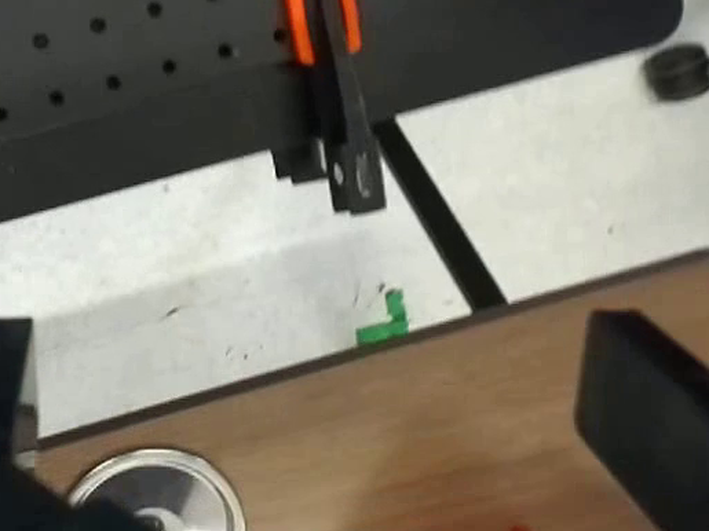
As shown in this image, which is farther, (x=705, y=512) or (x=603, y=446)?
(x=603, y=446)

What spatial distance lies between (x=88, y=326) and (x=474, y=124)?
56.0cm

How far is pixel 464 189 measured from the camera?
1371mm

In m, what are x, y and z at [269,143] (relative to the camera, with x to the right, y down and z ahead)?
(-0.040, -0.057, 0.476)

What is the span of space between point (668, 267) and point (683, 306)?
2.1 centimetres

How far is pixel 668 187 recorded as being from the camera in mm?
1458

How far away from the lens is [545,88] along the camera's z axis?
1.362 metres

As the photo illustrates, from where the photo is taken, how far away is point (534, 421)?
56.7 centimetres

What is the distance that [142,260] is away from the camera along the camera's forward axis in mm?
1271

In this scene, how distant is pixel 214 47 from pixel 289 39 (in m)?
0.035

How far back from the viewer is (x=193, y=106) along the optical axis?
0.460 metres

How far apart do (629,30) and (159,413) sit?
11.69 inches

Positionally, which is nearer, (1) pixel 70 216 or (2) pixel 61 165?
(2) pixel 61 165

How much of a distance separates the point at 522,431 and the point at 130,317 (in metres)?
0.813

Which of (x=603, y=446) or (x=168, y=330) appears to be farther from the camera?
(x=168, y=330)

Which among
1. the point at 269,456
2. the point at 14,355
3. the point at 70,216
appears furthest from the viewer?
the point at 70,216

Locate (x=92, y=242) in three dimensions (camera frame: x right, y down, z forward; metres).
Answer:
(-0.329, -0.028, 1.243)

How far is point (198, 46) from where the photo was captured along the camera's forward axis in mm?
453

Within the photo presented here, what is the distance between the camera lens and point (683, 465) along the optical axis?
0.145 m

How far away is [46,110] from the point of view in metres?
0.437

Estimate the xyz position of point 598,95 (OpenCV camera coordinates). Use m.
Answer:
(0.304, -0.220, 1.386)

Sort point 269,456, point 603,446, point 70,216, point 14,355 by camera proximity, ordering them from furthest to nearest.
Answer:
point 70,216 → point 269,456 → point 603,446 → point 14,355

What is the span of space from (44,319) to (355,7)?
897 mm
